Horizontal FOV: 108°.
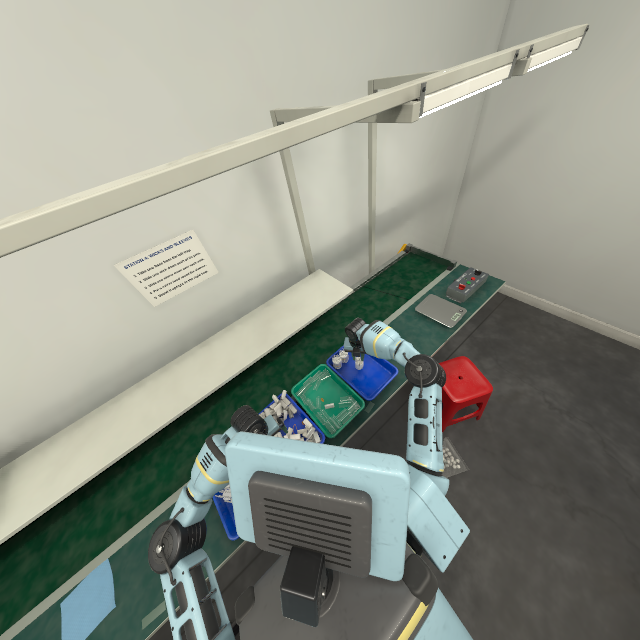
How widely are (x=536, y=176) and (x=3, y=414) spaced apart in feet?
10.169

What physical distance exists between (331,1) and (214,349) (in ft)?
4.452

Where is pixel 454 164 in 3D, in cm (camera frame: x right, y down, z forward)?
(104.7, -121.0, 180.6)

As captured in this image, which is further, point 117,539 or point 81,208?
point 117,539

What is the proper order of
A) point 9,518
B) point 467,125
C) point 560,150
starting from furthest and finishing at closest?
point 467,125 → point 560,150 → point 9,518

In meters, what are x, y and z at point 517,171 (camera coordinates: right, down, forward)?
(1.446, -1.087, 1.699)

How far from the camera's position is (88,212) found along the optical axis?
26.5cm

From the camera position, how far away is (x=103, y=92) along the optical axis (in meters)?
0.618

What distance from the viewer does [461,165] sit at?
1.875 meters

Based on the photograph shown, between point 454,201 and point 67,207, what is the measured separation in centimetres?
256.4

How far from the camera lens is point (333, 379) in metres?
1.122

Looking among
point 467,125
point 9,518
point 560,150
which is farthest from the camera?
point 467,125

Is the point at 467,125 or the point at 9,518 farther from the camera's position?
the point at 467,125

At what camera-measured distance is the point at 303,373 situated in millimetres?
1188

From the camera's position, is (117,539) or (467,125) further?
(467,125)

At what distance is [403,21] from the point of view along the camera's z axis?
1.009m

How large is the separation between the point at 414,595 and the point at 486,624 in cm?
129.3

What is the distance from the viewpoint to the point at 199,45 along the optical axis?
26.80 inches

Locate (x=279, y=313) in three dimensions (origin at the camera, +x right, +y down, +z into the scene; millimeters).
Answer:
(-189, -30, 1080)

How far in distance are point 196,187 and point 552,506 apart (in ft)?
7.558

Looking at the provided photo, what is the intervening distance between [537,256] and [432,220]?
875mm

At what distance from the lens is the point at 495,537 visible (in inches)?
47.67

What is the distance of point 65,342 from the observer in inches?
33.25
